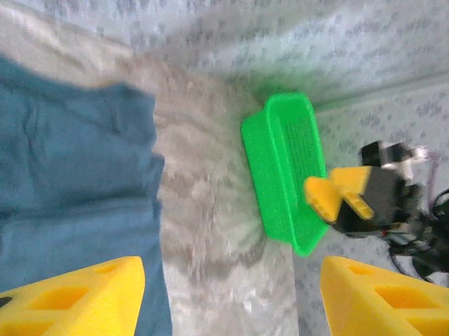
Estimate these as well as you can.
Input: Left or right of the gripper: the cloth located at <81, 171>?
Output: left
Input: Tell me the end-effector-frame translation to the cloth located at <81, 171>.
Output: 194 mm left, then 85 mm down, then 247 mm forward
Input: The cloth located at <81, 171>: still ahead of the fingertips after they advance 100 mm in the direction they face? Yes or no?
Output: Yes
